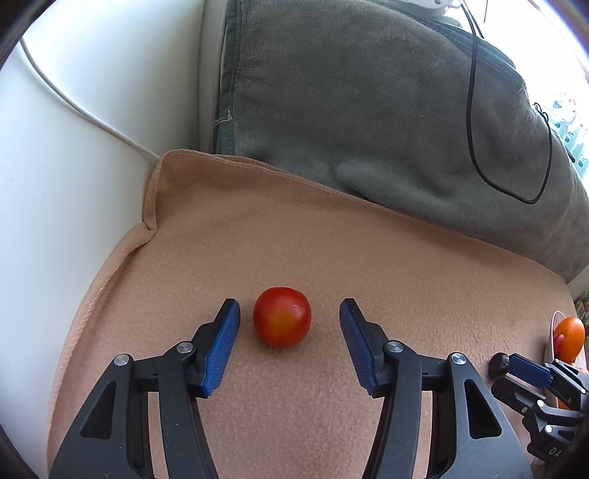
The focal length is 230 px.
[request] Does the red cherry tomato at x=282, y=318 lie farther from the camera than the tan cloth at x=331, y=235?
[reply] nope
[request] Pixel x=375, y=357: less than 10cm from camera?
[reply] yep
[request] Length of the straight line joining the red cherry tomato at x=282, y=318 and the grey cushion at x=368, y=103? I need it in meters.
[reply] 0.165m
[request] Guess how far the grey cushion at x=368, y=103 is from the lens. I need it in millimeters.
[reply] 145mm
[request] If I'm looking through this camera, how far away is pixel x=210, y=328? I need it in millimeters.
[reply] 91mm
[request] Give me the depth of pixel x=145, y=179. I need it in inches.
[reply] 5.4in
